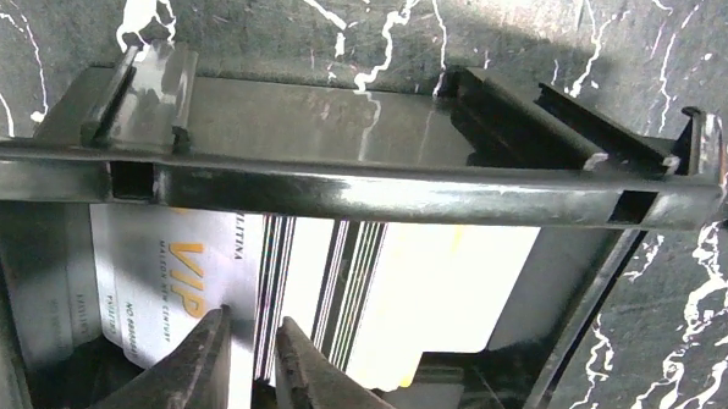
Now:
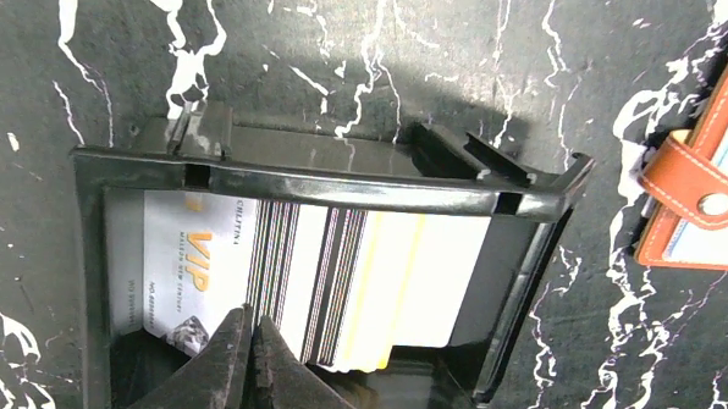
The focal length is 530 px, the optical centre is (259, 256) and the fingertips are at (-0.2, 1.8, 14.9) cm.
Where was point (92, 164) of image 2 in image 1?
out of view
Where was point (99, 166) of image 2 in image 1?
out of view
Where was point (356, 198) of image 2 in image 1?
[385, 205]
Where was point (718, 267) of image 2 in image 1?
out of view
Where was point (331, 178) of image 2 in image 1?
[346, 176]
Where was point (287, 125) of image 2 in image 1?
[288, 73]
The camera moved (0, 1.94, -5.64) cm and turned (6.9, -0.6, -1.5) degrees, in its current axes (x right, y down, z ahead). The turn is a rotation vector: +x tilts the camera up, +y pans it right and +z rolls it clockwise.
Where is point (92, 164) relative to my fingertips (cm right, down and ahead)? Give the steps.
In image 1: out of view, so can't triangulate
Estimated depth ≈ 14.2 cm
Right of the camera = (x − centre x) × depth / focal length = (92 − 259) × 14.2 / 530 = -4.5 cm
Down from the camera = (y − centre y) × depth / focal length = (164 − 256) × 14.2 / 530 = -2.5 cm
Offset = (right, down, depth) − fingertips = (-4.5, -2.5, 14.2) − (-0.2, 1.8, 14.9) = (-4.3, -4.3, -0.7) cm
If I closed now, would that point be between the fingertips? no
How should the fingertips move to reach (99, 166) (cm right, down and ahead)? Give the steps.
In image 1: out of view, so can't triangulate
Estimated depth ≈ 14.2 cm
Right of the camera = (x − centre x) × depth / focal length = (99 − 259) × 14.2 / 530 = -4.3 cm
Down from the camera = (y − centre y) × depth / focal length = (166 − 256) × 14.2 / 530 = -2.4 cm
Offset = (right, down, depth) − fingertips = (-4.3, -2.4, 14.2) − (-0.2, 1.8, 14.9) = (-4.1, -4.2, -0.7) cm
If I closed now, would that point be between the fingertips? no
